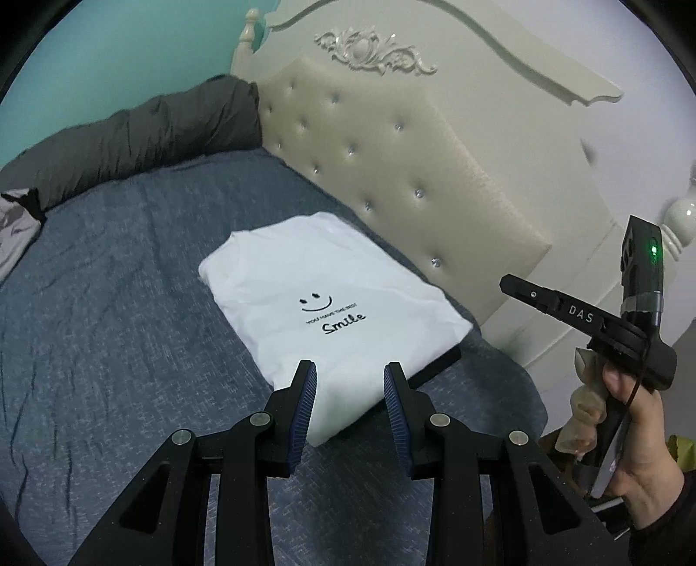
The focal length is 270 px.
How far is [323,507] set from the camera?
23.2 cm

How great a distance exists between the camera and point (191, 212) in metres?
0.519

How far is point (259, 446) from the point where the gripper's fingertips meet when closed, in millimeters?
69

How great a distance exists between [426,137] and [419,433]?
48.4cm

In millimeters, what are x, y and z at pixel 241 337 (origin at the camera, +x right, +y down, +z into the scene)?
(-126, 45, 297)

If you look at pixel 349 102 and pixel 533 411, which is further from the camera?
pixel 349 102

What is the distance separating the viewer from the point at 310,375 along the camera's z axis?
108mm

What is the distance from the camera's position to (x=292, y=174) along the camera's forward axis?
2.250ft

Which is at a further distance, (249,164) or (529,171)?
(249,164)

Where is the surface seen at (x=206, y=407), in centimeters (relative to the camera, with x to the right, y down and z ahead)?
(-17.5, 13.3, 28.2)

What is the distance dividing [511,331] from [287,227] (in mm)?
444

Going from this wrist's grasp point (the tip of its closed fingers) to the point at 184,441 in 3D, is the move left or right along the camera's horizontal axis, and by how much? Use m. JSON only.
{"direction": "left", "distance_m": 0.048}

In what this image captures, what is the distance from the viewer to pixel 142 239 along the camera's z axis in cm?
42.9

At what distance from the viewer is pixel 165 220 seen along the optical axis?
48.4cm

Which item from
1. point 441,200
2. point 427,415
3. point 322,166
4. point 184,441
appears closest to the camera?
point 184,441

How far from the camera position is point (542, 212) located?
1.074ft

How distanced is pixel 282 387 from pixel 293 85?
0.754m

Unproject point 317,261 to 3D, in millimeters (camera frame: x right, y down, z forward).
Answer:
(-42, -51, 359)

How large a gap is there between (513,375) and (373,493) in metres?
0.316

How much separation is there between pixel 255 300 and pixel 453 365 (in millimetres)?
300

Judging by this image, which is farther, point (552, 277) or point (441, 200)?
point (441, 200)

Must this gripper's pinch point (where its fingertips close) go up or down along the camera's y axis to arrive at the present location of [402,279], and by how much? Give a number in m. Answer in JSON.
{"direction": "up", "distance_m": 0.061}

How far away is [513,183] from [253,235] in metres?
0.422

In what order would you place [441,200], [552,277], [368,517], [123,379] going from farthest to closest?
[441,200] → [552,277] → [123,379] → [368,517]

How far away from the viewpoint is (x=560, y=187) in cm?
28.9

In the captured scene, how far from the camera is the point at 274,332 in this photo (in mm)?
269

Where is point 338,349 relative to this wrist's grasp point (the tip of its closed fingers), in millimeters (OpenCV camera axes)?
(-9, 11, 116)
